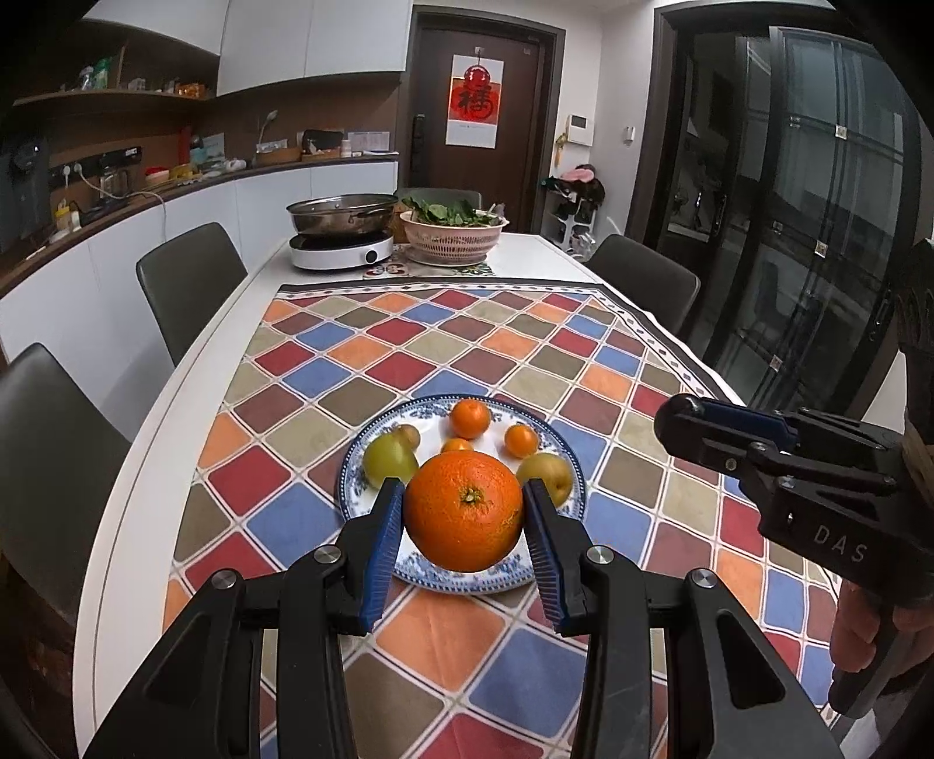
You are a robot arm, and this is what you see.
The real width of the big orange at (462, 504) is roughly 0.036 m.
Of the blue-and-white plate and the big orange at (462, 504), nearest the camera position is the big orange.
